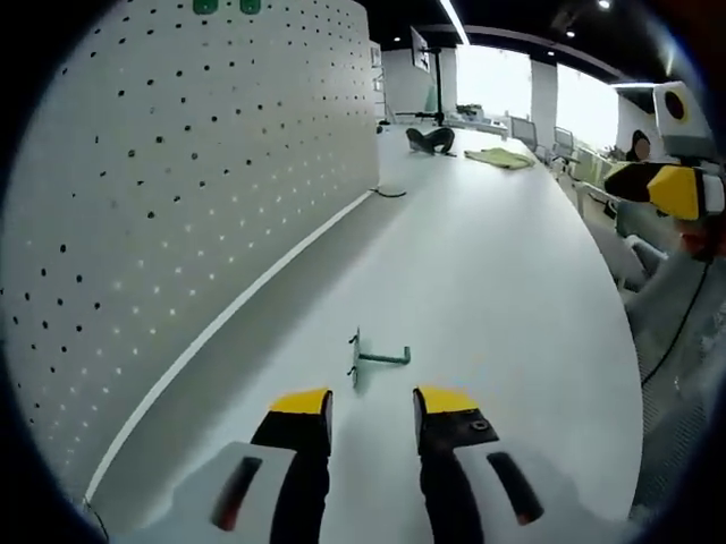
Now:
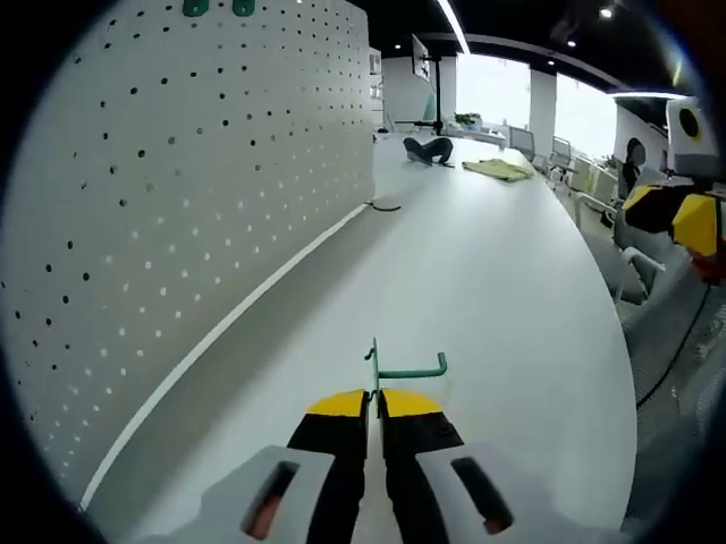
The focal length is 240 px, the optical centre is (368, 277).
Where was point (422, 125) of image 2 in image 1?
[423, 116]
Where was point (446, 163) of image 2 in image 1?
[448, 152]
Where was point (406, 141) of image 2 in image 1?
[408, 131]
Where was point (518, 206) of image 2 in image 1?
[521, 195]
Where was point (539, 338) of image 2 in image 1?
[542, 322]
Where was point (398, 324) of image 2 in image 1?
[404, 308]
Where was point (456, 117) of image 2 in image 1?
[457, 108]
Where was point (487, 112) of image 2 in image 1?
[488, 103]
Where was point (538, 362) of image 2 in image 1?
[542, 345]
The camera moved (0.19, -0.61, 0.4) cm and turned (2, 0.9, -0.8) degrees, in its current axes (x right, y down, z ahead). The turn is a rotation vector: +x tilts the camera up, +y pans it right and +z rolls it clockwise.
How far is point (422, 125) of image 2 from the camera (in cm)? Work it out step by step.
In image 1: (423, 116)
Lens distortion: too large to triangulate
Depth by eye ~ 167.2 cm
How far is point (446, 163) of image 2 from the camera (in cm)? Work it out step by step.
In image 1: (448, 152)
Lens distortion: too large to triangulate
Depth by eye ~ 71.0 cm
